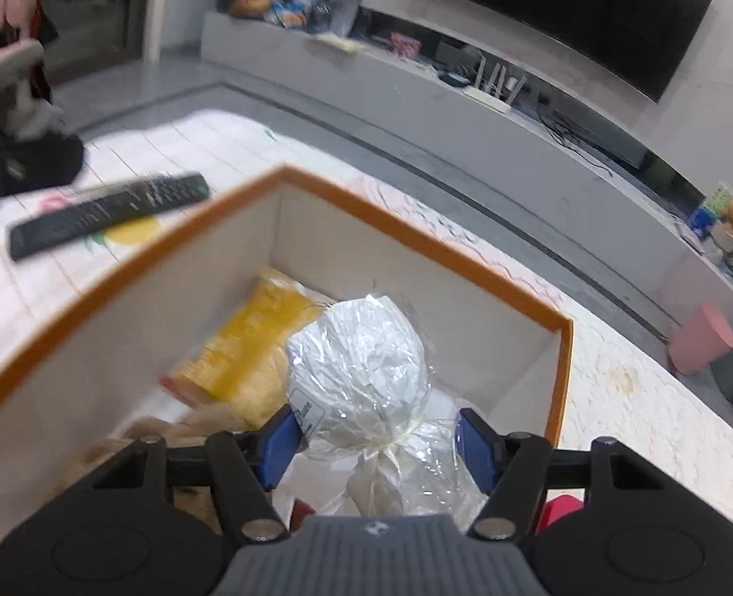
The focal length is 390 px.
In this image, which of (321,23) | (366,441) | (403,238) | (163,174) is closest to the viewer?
(366,441)

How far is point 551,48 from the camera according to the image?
1.267 meters

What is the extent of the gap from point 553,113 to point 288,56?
124.4 cm

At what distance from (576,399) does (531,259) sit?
102.2cm

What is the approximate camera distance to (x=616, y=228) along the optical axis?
131.8 cm

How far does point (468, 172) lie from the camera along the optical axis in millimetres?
1546

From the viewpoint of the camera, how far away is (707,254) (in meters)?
1.194

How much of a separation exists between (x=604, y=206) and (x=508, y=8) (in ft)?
2.888

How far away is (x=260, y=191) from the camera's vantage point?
9.39 inches

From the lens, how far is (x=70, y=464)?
0.158m

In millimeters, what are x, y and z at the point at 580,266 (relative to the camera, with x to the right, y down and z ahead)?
(809, -129, 1345)

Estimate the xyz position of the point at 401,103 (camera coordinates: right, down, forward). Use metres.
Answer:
(0.141, -0.818, 1.522)

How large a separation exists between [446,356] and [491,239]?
42.13 inches

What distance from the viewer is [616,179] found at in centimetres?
130.5

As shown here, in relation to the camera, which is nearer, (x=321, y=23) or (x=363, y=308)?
(x=363, y=308)

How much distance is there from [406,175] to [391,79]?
47.7 centimetres

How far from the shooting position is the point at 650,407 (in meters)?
0.358

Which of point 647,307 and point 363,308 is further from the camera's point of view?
point 647,307

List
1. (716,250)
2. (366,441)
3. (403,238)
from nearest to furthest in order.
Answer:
(366,441)
(403,238)
(716,250)

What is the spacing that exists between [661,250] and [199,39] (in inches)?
106.77

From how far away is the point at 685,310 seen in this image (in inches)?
50.56

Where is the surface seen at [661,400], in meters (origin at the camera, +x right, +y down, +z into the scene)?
(0.356, 0.119, 0.370)

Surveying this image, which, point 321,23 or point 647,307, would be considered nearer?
point 647,307
